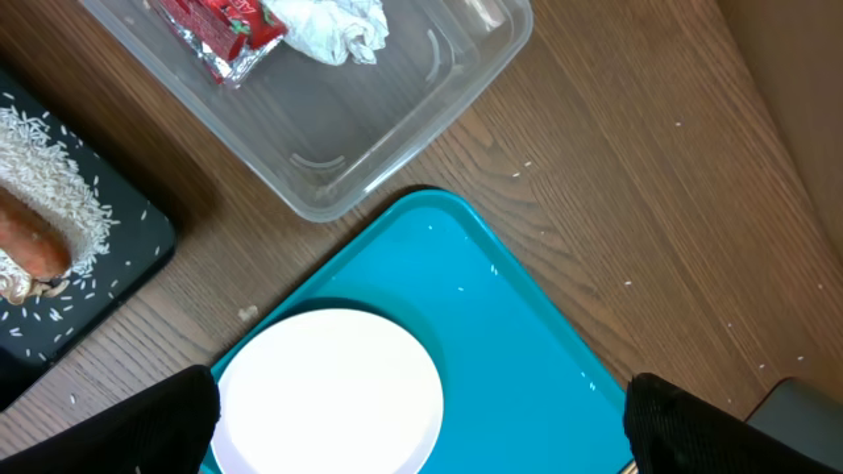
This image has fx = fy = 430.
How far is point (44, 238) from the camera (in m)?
0.279
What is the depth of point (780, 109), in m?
0.418
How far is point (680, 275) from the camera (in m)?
0.435
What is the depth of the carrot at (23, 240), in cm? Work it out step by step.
Physical span ≈ 3.0 cm
Opposite edges: (9, 257), (41, 219)
Span in the image = √((41 - 9)² + (257 - 219)²) = 50 px
Depth = focal length · physical span / span in the image = 430 · 3.0 / 50 = 25.8 cm
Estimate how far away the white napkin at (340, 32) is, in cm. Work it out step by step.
Physical span ≈ 6.5 cm
Opposite edges: (289, 32), (387, 32)
Span in the image = 387 - 289 = 98 px
Depth = focal length · physical span / span in the image = 430 · 6.5 / 98 = 28.5 cm
